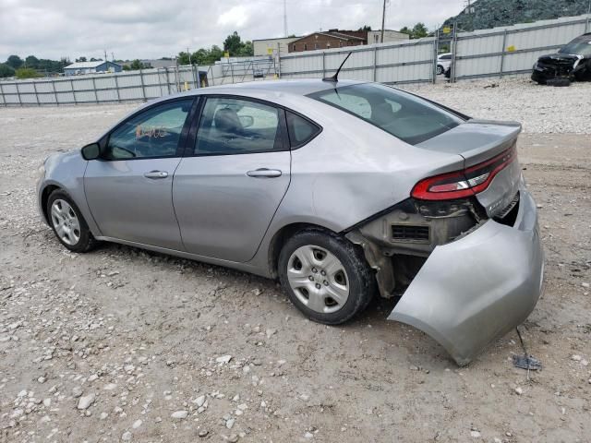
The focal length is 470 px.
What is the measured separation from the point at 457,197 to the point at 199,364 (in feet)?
6.07

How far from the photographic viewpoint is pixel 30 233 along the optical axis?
5555 mm

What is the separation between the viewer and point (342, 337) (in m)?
3.12

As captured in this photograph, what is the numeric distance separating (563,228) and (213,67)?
29304 millimetres

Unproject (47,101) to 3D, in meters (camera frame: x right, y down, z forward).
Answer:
(-17.86, -8.61, 34.00)

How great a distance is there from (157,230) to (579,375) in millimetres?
3150

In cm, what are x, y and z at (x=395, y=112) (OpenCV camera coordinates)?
(70, -77, 331)

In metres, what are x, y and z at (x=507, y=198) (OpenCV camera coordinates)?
(1.31, -0.14, 2.93)

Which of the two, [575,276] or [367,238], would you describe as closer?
[367,238]

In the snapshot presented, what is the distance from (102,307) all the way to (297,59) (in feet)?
81.4

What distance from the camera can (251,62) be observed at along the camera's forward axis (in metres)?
30.7

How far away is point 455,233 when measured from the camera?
266cm

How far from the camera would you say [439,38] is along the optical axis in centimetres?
2153

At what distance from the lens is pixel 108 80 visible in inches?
1203

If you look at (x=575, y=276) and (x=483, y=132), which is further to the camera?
(x=575, y=276)

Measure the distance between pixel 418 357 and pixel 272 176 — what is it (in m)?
1.47

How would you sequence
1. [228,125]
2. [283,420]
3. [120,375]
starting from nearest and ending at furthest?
[283,420]
[120,375]
[228,125]

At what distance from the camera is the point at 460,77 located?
867 inches

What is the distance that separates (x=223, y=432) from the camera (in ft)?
7.93

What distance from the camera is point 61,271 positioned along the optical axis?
14.6ft

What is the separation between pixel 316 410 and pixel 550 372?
1.32 meters

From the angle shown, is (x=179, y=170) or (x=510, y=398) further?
(x=179, y=170)

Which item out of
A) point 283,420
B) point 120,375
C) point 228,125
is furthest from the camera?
point 228,125
